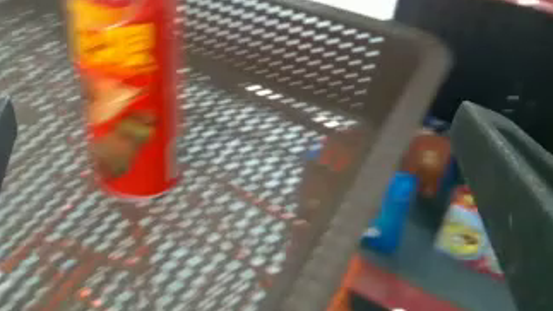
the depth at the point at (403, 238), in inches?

approximately 27.9 in

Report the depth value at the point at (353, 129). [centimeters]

approximately 43.6 cm

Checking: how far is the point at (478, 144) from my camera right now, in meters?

approximately 0.120 m

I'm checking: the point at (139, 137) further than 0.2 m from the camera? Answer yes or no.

yes

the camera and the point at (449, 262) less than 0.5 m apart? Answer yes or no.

no

